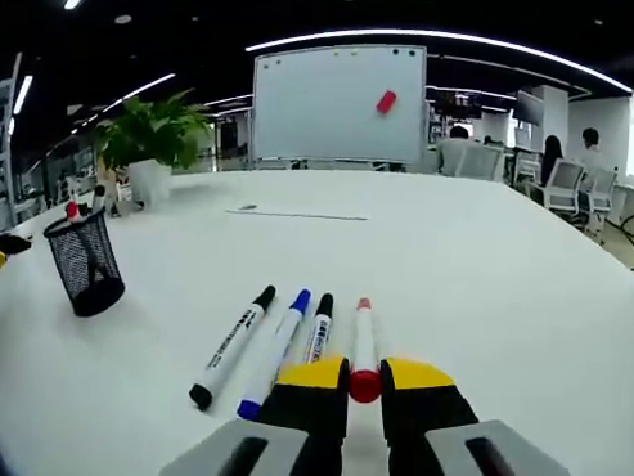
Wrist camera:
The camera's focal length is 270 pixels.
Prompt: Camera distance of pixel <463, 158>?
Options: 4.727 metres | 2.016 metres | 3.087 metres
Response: 2.016 metres

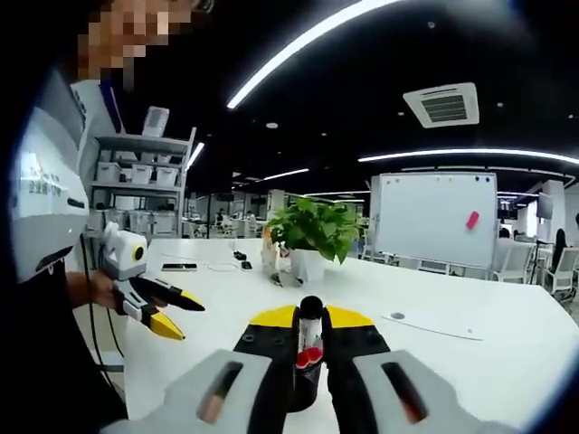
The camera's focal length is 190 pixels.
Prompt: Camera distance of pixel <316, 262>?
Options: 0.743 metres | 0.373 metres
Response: 0.743 metres

